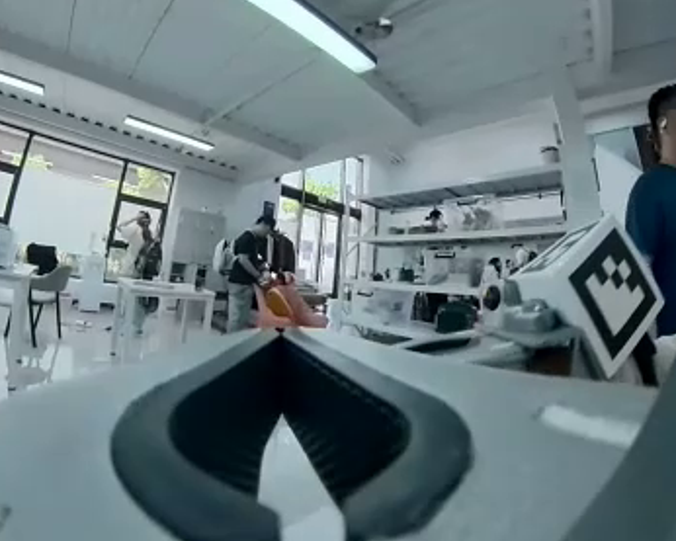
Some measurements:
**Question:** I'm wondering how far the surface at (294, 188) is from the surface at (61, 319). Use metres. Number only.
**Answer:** 4.69

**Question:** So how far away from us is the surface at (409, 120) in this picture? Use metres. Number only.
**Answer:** 2.84

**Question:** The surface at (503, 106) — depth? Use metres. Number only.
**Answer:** 2.47

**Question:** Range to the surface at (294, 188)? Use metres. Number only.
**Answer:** 5.91

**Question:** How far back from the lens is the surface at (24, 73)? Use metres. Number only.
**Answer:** 1.71

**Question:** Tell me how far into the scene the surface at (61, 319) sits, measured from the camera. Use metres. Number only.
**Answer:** 2.83

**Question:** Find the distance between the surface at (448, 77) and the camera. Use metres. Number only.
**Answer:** 2.38

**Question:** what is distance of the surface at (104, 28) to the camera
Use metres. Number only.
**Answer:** 1.42

